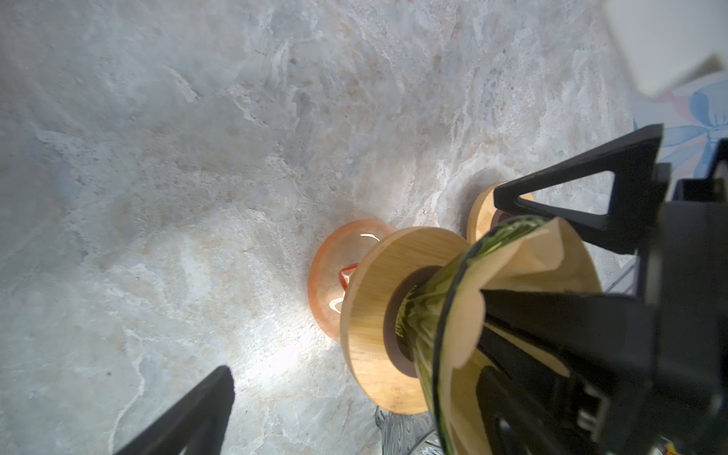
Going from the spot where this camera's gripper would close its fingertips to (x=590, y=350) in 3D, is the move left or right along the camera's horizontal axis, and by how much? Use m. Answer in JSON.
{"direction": "right", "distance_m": 0.064}

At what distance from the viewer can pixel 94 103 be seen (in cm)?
15.8

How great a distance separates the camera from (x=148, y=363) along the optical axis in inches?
6.99

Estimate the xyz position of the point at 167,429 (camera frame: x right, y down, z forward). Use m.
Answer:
(-0.048, 0.047, 0.065)

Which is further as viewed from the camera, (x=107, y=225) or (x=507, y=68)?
(x=507, y=68)

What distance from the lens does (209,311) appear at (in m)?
0.191

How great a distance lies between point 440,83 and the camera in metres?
0.259

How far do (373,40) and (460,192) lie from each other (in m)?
0.163

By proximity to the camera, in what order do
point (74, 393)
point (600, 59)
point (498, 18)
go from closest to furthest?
point (74, 393) < point (498, 18) < point (600, 59)

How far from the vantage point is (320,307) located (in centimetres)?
22.0

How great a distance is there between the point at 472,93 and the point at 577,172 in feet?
0.568

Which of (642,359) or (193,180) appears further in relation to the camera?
(193,180)

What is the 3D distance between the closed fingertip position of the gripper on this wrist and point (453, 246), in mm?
91

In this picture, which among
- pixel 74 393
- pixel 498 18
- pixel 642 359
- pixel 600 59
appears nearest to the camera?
pixel 642 359

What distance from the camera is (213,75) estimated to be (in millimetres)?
182

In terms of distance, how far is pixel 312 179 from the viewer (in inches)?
8.45

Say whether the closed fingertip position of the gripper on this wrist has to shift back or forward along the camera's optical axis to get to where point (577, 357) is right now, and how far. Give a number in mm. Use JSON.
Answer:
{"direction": "back", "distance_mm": 20}

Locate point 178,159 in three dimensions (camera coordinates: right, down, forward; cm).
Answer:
(-12.5, -4.8, 17.7)

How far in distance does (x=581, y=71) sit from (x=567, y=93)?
0.043 metres

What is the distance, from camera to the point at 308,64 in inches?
8.15

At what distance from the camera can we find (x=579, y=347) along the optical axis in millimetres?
71

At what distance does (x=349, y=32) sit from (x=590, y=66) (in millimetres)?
365

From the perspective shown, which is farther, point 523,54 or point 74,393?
point 523,54

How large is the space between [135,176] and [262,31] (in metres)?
0.133

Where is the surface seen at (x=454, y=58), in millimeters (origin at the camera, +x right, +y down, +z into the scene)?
(100, -169, 264)

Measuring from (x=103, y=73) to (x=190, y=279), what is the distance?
0.434ft

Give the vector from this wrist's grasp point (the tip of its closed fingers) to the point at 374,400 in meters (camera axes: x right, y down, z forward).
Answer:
(0.010, 0.032, 0.040)
